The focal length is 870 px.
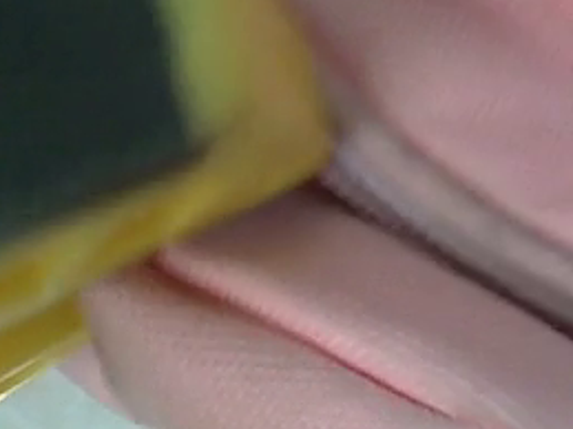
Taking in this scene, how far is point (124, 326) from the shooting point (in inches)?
3.24

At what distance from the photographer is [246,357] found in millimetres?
79

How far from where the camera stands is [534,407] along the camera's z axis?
77 mm

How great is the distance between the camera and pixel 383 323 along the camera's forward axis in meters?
0.080

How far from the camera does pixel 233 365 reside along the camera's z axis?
0.079 m

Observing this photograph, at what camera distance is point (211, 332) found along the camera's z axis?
0.080m

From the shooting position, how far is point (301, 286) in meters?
0.082
